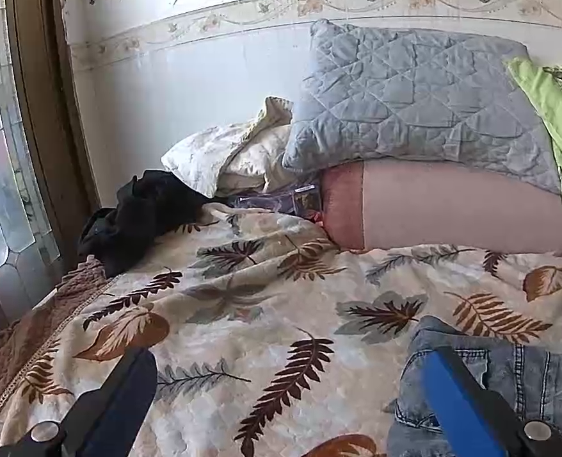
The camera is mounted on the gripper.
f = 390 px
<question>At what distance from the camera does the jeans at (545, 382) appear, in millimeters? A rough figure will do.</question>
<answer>358 millimetres</answer>
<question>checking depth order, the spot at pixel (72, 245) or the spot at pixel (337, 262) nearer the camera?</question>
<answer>The spot at pixel (337, 262)</answer>
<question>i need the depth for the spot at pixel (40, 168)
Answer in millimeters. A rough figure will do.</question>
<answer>1071 millimetres</answer>
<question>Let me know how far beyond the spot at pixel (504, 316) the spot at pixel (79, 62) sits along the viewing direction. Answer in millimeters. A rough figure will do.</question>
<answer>613 millimetres</answer>
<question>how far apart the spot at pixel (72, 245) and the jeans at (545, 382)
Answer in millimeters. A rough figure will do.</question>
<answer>1341 millimetres</answer>
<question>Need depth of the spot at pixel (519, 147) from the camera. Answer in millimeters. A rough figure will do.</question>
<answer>664 millimetres</answer>
